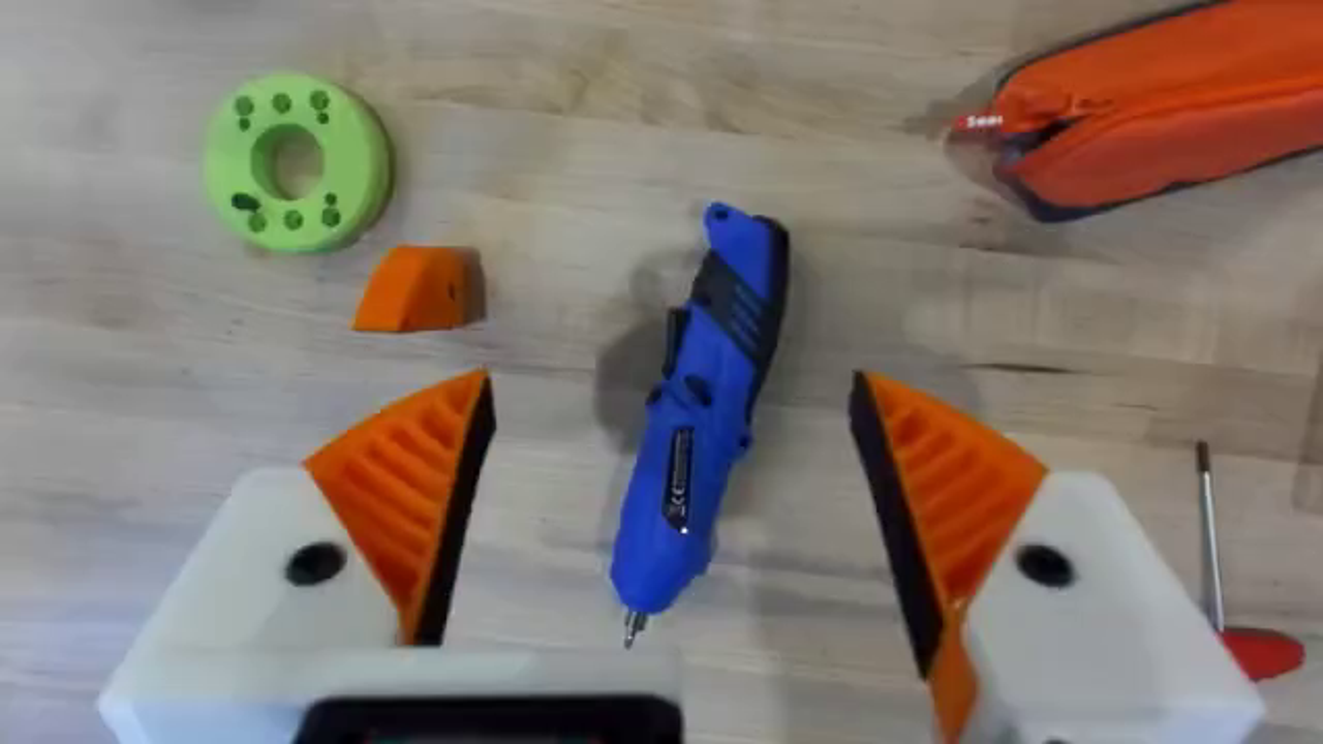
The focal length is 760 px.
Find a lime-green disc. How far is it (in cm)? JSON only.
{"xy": [296, 160], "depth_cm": 38.9}
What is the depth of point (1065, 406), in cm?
39.2
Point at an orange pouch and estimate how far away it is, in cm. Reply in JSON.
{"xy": [1158, 114], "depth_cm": 29.6}
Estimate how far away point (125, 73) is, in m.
0.391
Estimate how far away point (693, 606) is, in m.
0.406
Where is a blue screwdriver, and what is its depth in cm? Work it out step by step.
Position in the image: (699, 422)
Edge pixels: (649, 615), (751, 216)
Size in pixels = √((751 - 649)² + (615 - 216)²) = 412 px
Actual size ≈ 19.8 cm
Depth = focal length × actual size / size in pixels = 760 × 19.8 / 412 = 36.5 cm
